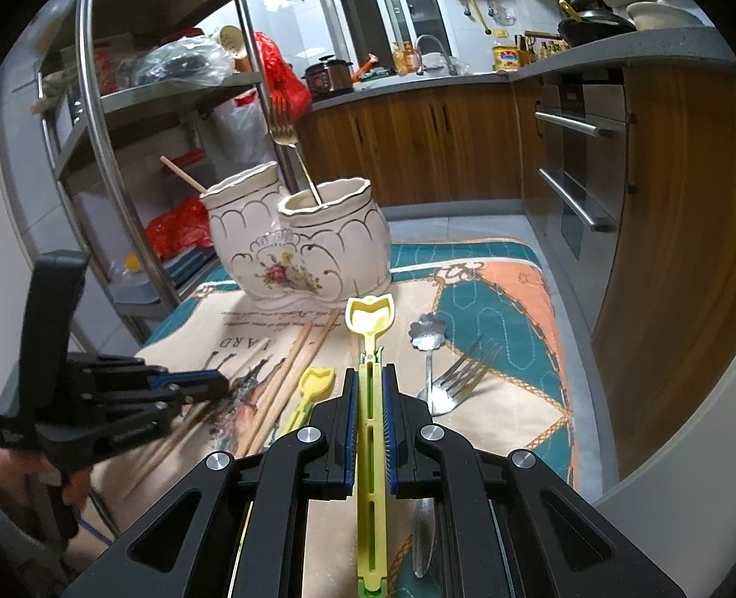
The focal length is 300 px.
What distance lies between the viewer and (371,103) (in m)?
1.291

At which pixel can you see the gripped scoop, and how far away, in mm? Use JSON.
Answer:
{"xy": [371, 318], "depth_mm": 143}

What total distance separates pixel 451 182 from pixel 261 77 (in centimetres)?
111.0

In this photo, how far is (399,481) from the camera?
0.066m

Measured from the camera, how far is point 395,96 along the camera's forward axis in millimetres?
1237

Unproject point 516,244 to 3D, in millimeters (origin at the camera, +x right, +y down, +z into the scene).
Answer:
(159, -59, 287)

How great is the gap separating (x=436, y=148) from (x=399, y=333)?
143.3cm

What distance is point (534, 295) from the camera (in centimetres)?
21.7

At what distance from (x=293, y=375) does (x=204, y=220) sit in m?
0.557

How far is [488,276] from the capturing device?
0.820 feet

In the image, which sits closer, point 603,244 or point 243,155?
point 603,244

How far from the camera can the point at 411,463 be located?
0.233 feet

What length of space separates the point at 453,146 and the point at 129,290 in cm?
148.1

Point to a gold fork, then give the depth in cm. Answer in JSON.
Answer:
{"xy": [281, 126], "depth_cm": 24.5}

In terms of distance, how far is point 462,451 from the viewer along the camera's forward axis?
6.9 centimetres

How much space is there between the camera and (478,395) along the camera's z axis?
161 mm

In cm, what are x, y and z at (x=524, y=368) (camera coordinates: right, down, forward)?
(9.9, 4.4, 16.6)

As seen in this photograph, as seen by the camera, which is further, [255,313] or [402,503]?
[255,313]

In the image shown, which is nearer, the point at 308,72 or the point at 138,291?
the point at 138,291
